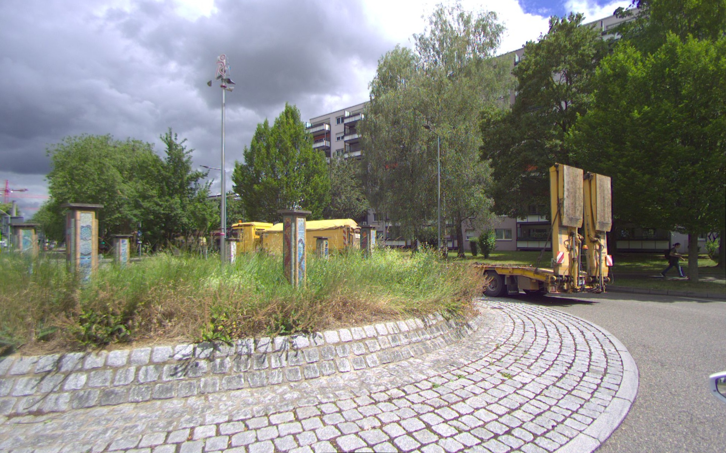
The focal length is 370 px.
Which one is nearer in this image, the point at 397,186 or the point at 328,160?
the point at 397,186

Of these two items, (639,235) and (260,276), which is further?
(639,235)

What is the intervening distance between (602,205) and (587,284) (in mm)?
2074

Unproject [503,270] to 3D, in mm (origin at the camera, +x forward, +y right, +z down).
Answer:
(10655, 3928, 1144)

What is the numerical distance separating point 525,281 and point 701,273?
11880 millimetres

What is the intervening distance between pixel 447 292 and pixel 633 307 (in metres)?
6.20

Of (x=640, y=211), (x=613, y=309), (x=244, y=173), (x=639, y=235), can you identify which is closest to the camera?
(x=613, y=309)

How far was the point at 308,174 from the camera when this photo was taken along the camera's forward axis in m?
26.2

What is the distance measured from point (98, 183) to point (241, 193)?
46.8 metres

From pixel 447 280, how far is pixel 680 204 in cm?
1359

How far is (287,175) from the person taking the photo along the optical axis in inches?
897

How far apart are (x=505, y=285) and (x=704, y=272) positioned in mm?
12123

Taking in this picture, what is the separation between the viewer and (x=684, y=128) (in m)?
11.7

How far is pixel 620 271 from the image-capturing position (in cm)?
1756

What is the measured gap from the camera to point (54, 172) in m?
61.0

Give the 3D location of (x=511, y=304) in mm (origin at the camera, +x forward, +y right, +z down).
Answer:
(8898, 3486, 1719)

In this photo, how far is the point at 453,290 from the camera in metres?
6.19

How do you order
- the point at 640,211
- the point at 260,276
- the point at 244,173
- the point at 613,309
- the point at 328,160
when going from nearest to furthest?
the point at 260,276 < the point at 613,309 < the point at 640,211 < the point at 244,173 < the point at 328,160

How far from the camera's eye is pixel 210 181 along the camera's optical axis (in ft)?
162

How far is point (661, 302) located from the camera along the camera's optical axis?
1005 cm

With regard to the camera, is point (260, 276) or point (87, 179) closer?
point (260, 276)

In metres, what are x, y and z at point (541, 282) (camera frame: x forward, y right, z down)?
(10.05, 4.74, 1.38)

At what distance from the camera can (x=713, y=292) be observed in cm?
1195
